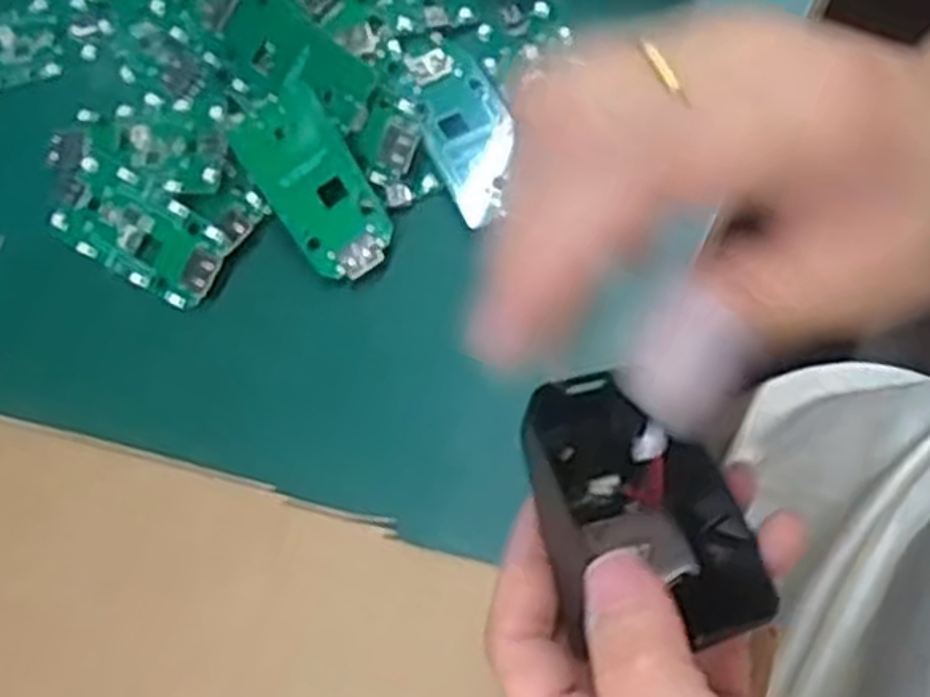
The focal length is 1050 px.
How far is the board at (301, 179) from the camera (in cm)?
34.2
